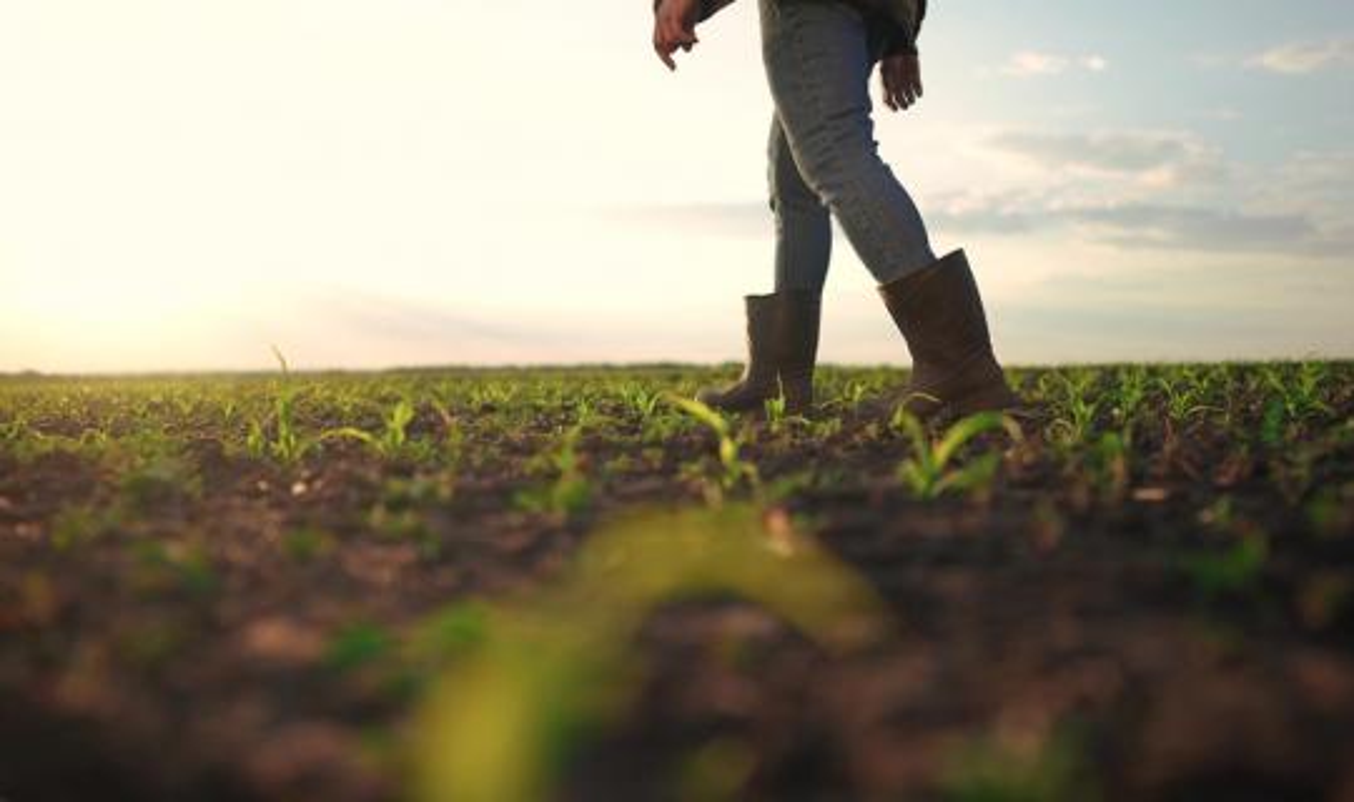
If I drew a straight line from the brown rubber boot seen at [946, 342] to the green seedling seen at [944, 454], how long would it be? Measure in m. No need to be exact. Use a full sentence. The distance from the brown rubber boot seen at [946, 342] to the green seedling seen at [944, 454] is 0.8 m.
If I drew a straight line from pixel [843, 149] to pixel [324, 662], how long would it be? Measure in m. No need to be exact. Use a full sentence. The distance from pixel [843, 149] to pixel [324, 662] is 1.6 m.
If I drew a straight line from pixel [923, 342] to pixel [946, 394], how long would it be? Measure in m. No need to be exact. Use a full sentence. The distance from pixel [923, 342] to pixel [946, 394] is 0.1 m.
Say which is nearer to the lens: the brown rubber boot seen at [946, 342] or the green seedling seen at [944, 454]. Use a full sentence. For the brown rubber boot seen at [946, 342] versus the green seedling seen at [944, 454], closer to the camera is the green seedling.
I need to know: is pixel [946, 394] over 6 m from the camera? no
